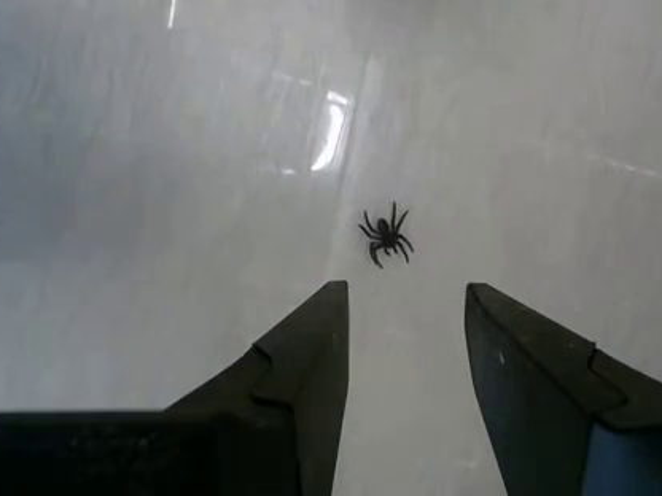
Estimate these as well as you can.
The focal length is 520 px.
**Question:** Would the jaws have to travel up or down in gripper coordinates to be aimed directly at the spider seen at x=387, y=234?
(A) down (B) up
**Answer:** A

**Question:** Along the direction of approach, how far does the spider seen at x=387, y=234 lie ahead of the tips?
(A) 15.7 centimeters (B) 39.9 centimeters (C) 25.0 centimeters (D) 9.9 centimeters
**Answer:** A

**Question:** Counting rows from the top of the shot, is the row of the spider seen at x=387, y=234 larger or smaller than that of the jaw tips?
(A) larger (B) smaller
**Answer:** B

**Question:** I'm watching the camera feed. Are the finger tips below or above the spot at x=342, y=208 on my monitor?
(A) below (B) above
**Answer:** A

